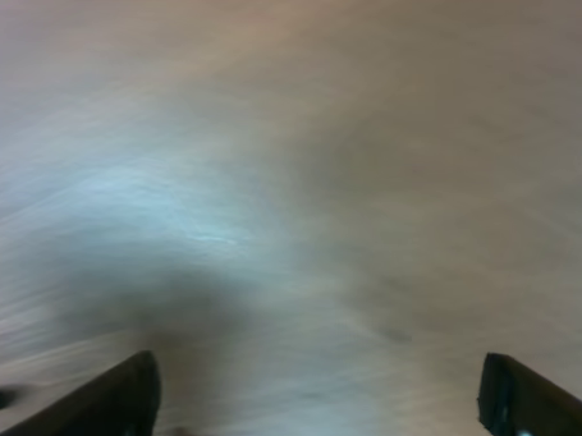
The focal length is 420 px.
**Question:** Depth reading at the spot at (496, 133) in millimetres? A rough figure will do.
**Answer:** 126 mm

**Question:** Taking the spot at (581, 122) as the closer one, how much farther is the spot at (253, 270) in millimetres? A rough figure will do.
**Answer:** 42 mm

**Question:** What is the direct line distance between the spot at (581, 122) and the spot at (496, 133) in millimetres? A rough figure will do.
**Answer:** 24 mm

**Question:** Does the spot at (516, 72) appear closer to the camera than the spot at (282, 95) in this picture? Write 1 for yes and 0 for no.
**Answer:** 1

